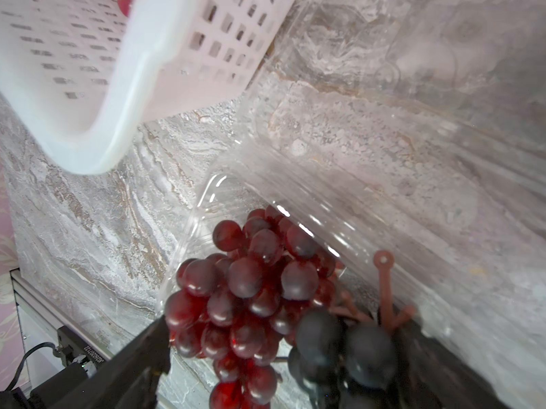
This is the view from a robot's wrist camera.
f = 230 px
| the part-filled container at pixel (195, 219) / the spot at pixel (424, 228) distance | 17.6 cm |
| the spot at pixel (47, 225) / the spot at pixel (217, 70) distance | 41.8 cm |
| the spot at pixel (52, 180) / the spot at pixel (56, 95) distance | 31.7 cm |
